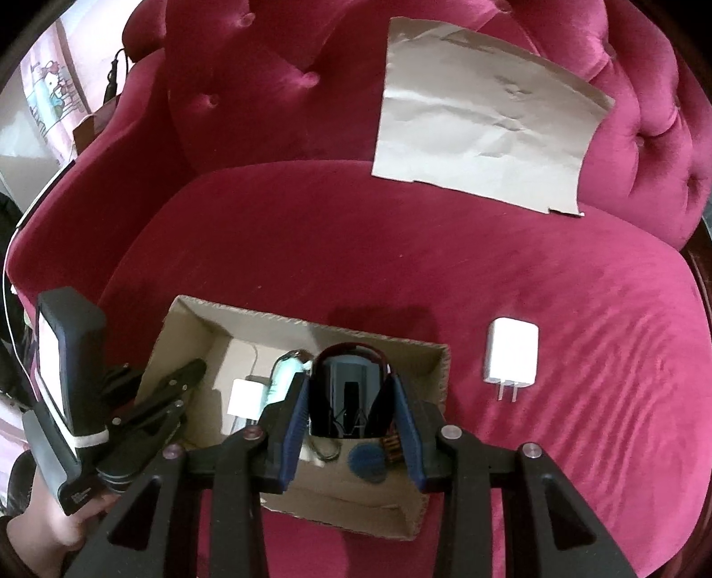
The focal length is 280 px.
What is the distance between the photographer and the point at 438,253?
0.884 ft

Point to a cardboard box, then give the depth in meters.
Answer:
(440,370), 0.152 meters

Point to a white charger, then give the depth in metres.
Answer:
(512, 357), 0.186 metres

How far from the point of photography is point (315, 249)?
11.30 inches

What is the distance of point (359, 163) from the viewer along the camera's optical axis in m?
0.37

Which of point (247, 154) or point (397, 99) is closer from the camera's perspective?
point (397, 99)

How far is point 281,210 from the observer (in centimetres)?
32.8

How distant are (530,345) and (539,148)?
28.7cm

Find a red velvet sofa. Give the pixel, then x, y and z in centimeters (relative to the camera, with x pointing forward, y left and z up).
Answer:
(312, 276), at (26.9, 4.2, 1.3)

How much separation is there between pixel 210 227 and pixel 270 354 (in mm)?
215

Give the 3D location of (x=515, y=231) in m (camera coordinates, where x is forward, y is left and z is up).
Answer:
(0.277, -0.186, 0.070)

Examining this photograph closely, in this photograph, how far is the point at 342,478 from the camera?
168 millimetres

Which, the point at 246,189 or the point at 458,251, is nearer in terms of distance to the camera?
the point at 458,251

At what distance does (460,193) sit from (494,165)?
7.0 cm

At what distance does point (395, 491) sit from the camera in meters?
0.16

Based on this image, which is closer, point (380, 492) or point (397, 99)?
point (380, 492)

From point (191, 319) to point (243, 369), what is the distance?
0.07 m

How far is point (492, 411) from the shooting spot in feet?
0.61

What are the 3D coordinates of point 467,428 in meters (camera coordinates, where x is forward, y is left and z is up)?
(0.183, -0.089, -0.108)

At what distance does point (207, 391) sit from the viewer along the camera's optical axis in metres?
0.21
